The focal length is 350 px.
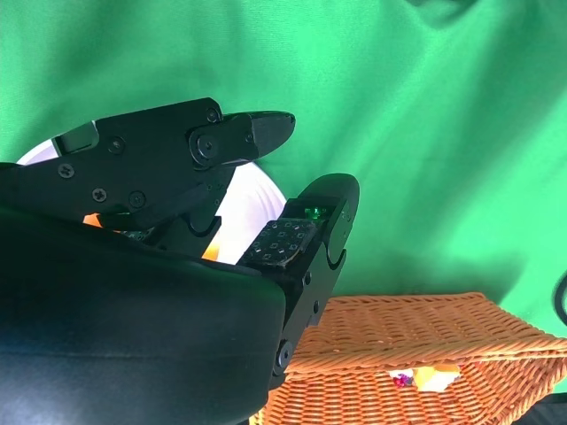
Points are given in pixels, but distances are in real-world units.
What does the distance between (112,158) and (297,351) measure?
0.222 m

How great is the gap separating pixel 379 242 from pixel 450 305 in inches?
4.64

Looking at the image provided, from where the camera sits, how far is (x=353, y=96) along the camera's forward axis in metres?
0.217

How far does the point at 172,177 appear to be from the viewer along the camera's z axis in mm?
108

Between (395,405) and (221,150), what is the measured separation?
40.2cm

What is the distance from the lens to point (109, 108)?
20.0 cm

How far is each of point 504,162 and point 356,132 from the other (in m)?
0.127

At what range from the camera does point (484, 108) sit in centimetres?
23.4

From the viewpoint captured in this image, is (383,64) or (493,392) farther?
(493,392)

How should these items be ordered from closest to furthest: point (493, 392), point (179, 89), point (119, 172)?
point (119, 172), point (179, 89), point (493, 392)

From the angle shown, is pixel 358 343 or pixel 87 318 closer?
pixel 87 318

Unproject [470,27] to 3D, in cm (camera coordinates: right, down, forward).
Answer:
(10.8, -10.9, 20.2)

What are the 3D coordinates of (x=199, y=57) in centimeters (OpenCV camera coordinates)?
(-5.0, -8.6, 19.1)

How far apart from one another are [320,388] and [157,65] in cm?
37.1

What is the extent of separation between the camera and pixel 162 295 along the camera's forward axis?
0.072m

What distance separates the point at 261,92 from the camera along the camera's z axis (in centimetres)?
20.8

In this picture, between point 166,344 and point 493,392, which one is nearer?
point 166,344

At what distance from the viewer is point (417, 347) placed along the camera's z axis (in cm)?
27.7

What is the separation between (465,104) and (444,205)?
0.086 metres

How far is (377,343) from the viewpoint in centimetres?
28.3

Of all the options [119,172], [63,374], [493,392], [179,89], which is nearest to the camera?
[63,374]

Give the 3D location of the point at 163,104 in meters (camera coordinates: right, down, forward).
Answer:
(-0.074, -0.064, 0.203)

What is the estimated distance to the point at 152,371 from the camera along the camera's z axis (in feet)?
0.234
